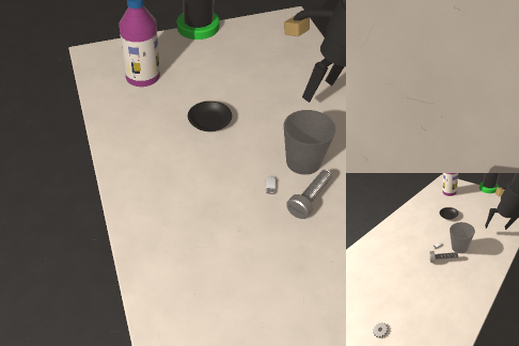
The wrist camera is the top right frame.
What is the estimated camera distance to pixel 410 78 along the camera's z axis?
4.93 inches

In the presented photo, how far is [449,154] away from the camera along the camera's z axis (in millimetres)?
122

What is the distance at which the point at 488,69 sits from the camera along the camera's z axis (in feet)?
0.371

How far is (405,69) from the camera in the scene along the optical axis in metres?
0.126

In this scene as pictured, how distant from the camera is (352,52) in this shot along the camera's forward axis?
0.438 ft

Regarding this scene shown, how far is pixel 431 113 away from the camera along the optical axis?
0.123m
